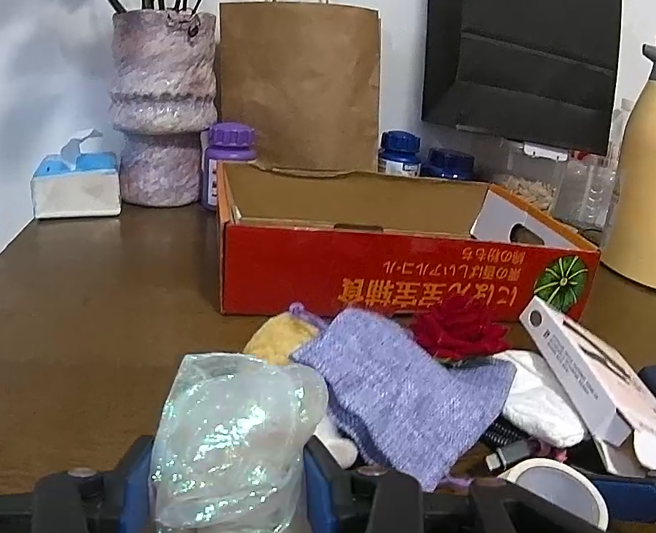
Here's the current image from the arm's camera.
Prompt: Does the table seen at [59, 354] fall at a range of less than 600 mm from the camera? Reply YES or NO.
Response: YES

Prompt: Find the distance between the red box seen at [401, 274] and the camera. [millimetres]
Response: That's 399 mm.

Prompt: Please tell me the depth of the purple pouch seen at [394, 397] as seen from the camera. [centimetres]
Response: I'd say 24.0 cm.

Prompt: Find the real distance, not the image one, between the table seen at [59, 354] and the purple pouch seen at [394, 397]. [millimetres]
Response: Around 214 mm.

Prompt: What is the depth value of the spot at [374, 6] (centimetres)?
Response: 68.9 cm.

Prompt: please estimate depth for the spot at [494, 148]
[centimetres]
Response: 71.6 cm from the camera.

